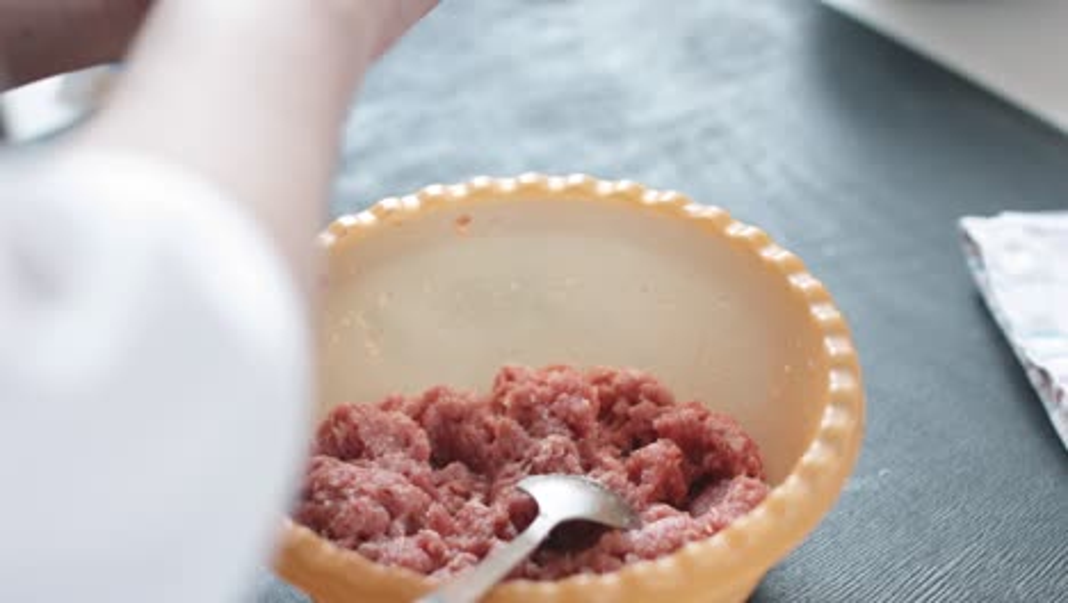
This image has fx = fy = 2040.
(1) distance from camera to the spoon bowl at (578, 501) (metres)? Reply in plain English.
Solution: Approximately 0.683 m.
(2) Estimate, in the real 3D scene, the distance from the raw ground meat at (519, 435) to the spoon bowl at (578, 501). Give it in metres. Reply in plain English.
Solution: Estimated: 0.055 m.
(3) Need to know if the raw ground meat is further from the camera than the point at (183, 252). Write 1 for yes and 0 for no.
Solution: 1
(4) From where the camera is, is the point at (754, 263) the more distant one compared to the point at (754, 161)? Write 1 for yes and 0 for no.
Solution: 0
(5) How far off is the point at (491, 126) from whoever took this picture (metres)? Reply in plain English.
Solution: Looks like 1.034 m.
